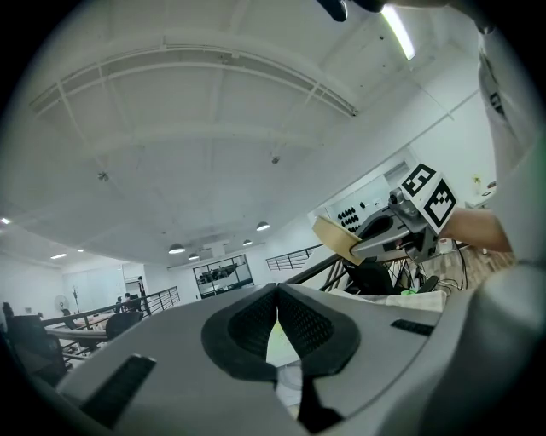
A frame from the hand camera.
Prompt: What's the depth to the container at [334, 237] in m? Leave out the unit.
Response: 0.24

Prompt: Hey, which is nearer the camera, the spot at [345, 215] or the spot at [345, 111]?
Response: spot at [345, 111]

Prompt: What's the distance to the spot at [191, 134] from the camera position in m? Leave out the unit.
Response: 1.89

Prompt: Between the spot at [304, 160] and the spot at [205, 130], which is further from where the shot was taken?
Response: spot at [304, 160]

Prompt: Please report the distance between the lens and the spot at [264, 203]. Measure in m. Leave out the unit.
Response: 5.29

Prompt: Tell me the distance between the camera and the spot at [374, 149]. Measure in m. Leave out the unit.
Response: 2.22

